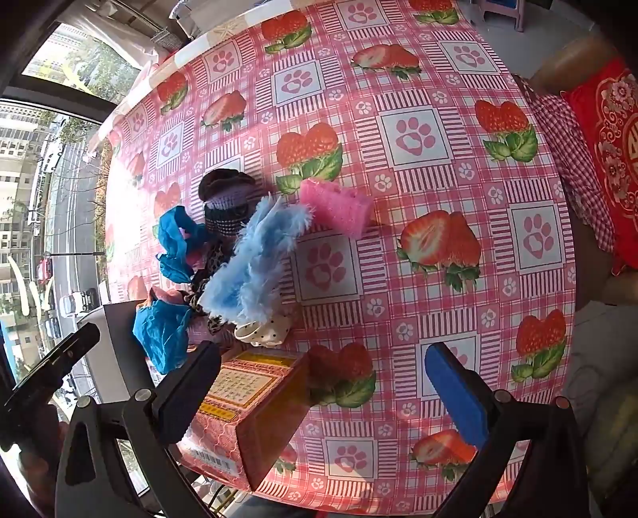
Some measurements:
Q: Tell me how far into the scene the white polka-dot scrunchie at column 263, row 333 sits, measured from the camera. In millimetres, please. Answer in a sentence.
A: In camera coordinates, the white polka-dot scrunchie at column 263, row 333 has a depth of 228 mm.
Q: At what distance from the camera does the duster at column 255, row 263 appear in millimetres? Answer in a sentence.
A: The camera is separated from the duster at column 255, row 263 by 210 mm.
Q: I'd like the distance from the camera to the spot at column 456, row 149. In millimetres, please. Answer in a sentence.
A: The spot at column 456, row 149 sits 210 mm from the camera.
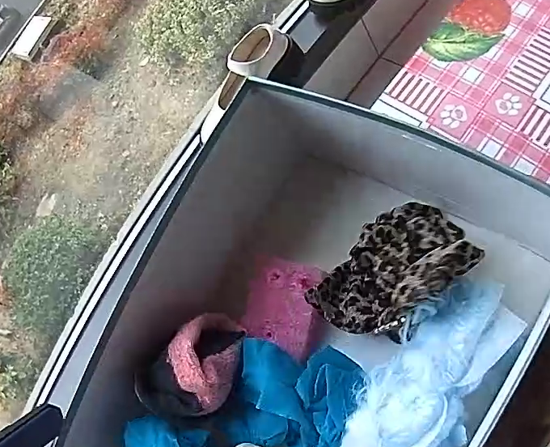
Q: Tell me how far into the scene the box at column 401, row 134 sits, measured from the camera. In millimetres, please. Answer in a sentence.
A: In camera coordinates, the box at column 401, row 134 has a depth of 247 mm.
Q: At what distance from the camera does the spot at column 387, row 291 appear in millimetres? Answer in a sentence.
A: The camera is separated from the spot at column 387, row 291 by 274 mm.
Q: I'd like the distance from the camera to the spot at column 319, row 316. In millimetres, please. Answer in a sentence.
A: The spot at column 319, row 316 sits 309 mm from the camera.
